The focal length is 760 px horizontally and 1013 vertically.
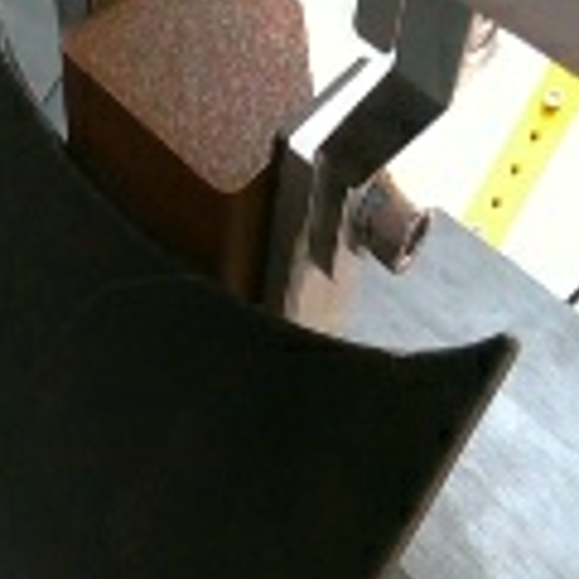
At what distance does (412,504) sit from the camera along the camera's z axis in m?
0.096

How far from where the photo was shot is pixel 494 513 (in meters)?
0.349

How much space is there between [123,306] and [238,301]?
1.9 cm

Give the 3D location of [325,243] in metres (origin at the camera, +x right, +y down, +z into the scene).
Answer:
(0.005, -0.005, 0.113)

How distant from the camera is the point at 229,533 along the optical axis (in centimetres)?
10.3

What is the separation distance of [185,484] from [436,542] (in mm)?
248

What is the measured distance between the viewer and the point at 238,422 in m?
0.106

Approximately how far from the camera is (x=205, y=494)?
4.15 inches

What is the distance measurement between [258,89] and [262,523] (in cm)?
5.2

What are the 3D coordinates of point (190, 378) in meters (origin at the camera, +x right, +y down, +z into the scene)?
(-0.014, 0.010, 0.109)

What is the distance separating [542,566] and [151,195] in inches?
10.70

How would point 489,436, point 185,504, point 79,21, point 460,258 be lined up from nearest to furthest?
point 185,504 → point 79,21 → point 489,436 → point 460,258

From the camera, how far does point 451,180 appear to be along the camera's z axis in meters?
0.601

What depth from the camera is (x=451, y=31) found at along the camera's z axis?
3.93 inches

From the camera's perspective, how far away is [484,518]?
0.347m

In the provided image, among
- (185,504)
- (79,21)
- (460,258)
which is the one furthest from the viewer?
(460,258)

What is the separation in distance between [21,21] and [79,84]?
0.392 meters

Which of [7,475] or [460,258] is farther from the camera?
[460,258]

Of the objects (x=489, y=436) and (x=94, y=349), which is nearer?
(x=94, y=349)

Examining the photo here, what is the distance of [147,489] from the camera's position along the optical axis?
0.109m

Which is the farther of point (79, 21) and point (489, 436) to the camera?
point (489, 436)

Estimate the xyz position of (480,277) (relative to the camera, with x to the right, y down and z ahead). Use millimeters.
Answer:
(104, -4, 449)

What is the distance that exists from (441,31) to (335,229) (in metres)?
0.024
